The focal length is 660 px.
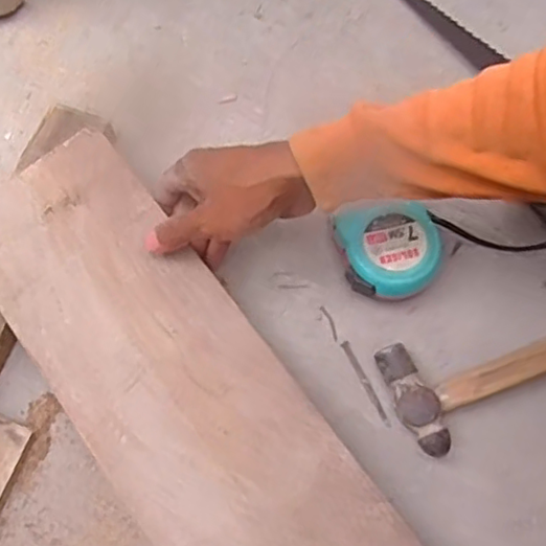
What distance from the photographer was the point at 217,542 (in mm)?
448

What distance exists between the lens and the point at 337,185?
42.9 cm

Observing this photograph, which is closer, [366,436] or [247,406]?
[247,406]

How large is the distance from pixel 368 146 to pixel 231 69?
252 millimetres

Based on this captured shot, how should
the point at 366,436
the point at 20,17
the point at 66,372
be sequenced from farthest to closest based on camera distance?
the point at 20,17
the point at 366,436
the point at 66,372

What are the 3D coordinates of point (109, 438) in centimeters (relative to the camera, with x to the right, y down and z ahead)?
(-11.7, 11.6, 46.2)

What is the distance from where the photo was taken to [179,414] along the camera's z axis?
0.47 meters

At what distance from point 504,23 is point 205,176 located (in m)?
0.36

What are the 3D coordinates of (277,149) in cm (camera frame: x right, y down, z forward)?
(0.2, -8.2, 43.3)

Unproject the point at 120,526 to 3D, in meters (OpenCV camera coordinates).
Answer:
(-0.115, 0.189, 0.491)

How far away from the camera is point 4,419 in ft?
1.63

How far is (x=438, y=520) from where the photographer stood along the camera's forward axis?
506 millimetres

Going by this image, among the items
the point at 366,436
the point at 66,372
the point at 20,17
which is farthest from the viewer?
the point at 20,17

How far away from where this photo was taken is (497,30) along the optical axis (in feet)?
2.05

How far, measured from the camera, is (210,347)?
485mm

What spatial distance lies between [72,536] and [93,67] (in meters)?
0.41

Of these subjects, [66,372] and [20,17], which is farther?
[20,17]

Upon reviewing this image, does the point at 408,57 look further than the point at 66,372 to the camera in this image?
Yes

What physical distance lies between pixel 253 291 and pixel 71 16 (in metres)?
0.32

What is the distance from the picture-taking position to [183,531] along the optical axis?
1.468ft

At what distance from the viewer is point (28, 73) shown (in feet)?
1.96

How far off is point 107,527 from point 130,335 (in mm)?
145

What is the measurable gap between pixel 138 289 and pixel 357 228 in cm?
18.0
